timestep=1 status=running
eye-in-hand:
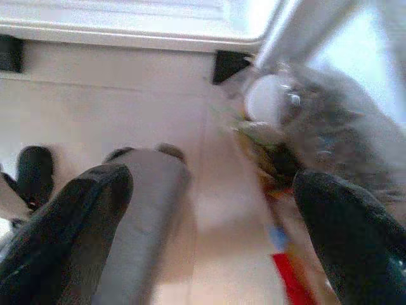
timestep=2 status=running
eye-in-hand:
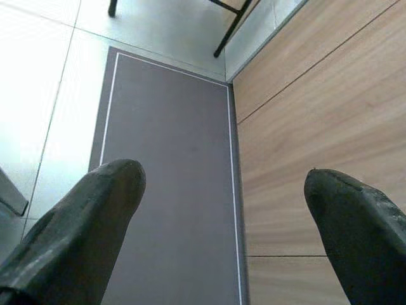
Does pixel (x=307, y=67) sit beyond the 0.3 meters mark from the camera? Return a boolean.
True

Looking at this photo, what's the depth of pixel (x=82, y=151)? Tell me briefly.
0.702 meters.

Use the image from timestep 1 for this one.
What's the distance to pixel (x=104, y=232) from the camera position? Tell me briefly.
It's 0.080 meters away.

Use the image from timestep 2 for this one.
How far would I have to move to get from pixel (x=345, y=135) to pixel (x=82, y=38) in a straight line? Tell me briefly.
Roughly 0.825 meters in a straight line.

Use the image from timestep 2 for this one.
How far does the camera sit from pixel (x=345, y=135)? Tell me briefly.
Somewhere near 0.530 meters.

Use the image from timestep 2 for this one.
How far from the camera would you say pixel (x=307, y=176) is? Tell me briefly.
Around 0.100 meters.

